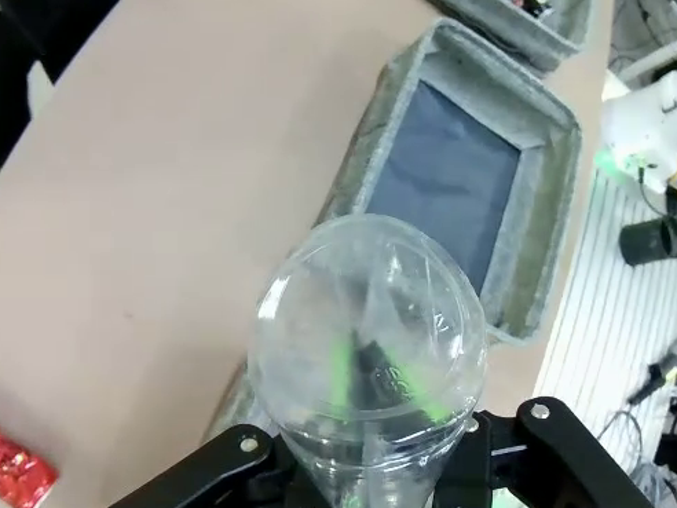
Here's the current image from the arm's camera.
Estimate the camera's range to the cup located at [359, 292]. 0.103 meters
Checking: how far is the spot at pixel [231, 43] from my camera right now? 0.469 meters
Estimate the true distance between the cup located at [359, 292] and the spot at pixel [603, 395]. 0.834 meters
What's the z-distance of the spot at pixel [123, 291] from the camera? 0.404 meters
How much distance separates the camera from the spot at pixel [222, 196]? 0.445 meters
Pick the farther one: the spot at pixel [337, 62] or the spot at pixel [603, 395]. The spot at pixel [603, 395]
